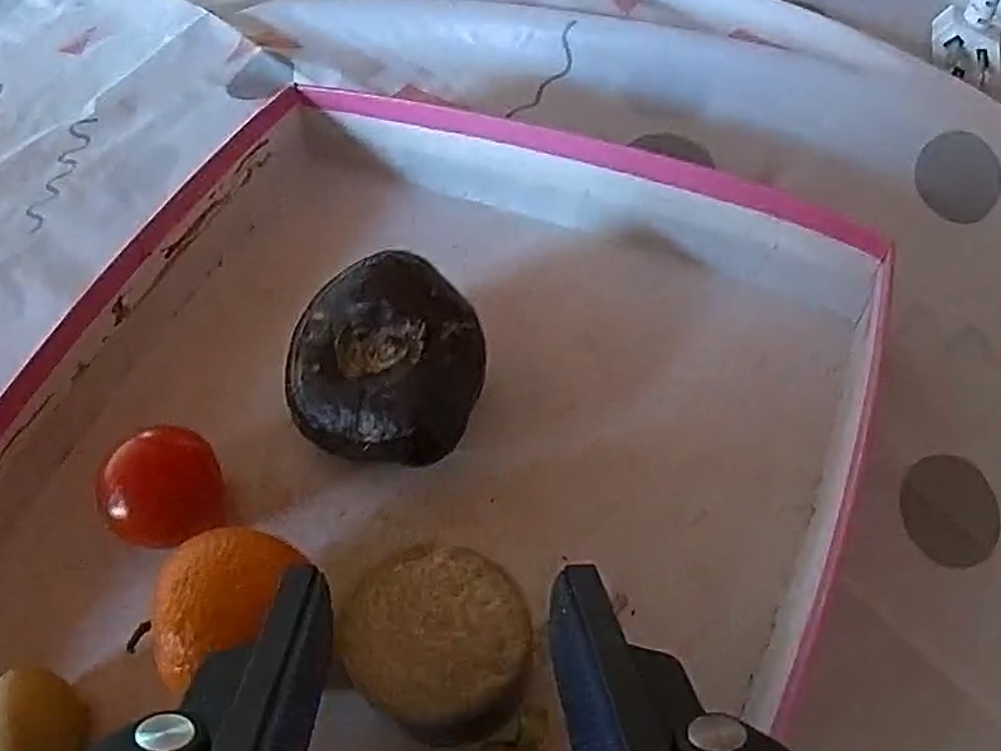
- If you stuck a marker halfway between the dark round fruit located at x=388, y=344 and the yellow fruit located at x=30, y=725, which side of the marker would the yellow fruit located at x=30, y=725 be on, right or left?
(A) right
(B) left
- (B) left
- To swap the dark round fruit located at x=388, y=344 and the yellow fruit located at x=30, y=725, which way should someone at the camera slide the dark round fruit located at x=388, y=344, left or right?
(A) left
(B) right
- (A) left
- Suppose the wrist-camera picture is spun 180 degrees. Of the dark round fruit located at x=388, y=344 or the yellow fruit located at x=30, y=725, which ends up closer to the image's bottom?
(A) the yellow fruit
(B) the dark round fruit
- (B) the dark round fruit
